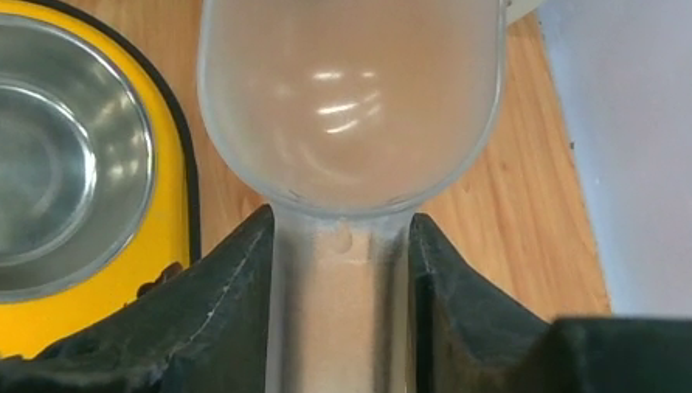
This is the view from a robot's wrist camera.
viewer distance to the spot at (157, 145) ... 360 millimeters
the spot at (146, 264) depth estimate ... 344 millimeters
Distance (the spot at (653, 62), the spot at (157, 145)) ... 443 millimeters
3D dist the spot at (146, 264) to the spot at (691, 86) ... 465 millimeters
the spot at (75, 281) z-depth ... 323 millimeters
